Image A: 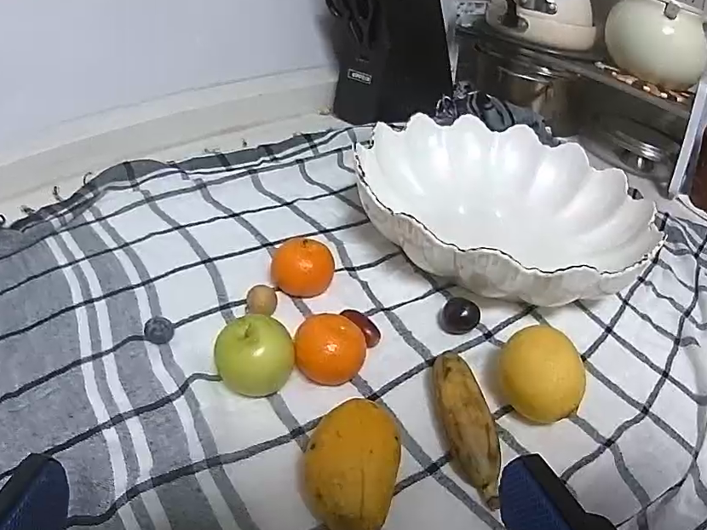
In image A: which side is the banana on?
right
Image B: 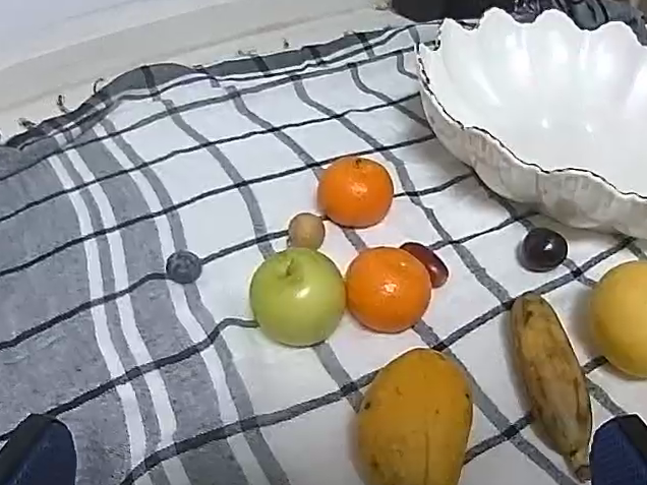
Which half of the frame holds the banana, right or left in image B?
right
